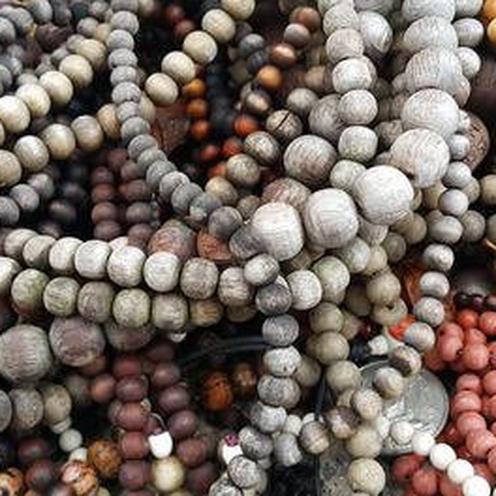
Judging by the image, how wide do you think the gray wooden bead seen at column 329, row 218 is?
0.014 meters
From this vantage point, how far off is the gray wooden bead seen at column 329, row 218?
0.356 meters
